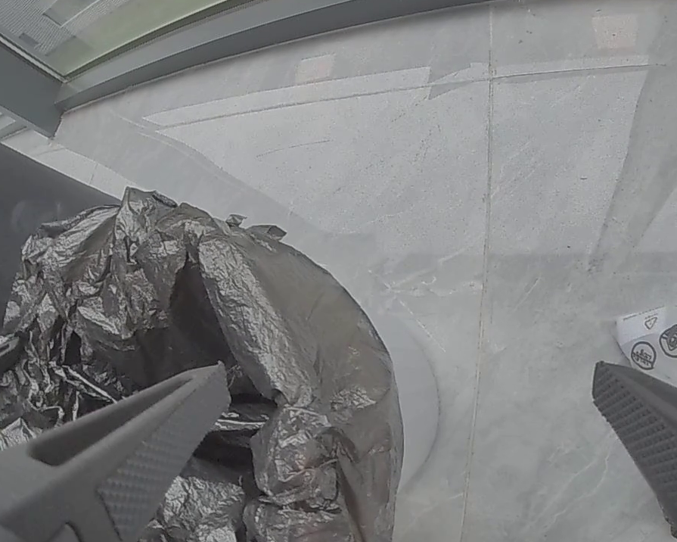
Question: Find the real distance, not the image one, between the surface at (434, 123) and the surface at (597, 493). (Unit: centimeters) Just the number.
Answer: 38.7

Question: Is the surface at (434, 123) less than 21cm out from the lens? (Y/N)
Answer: N

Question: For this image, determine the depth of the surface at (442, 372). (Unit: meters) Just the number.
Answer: 0.353

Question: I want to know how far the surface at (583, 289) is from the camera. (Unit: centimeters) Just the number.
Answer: 30.3

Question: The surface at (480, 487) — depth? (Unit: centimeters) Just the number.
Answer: 31.9

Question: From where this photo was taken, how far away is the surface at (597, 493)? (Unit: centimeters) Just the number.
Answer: 27.1

